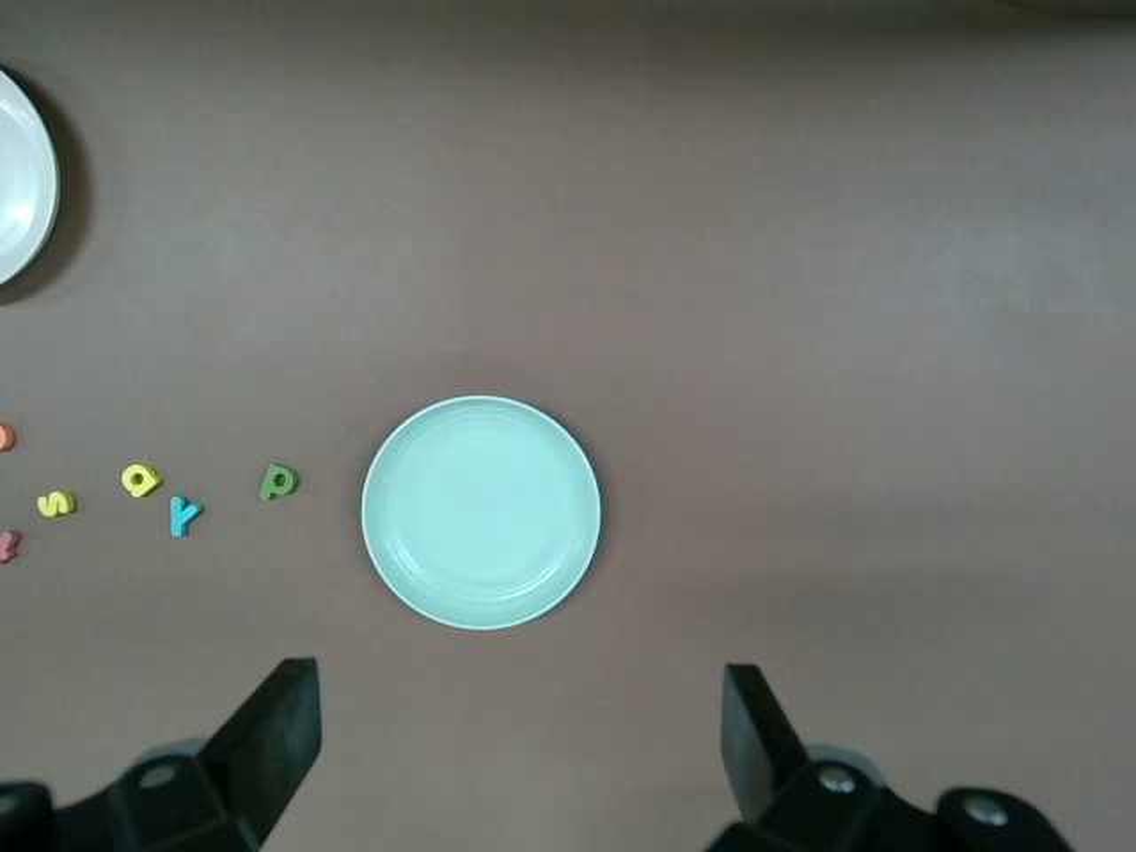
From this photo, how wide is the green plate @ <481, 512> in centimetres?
19.9

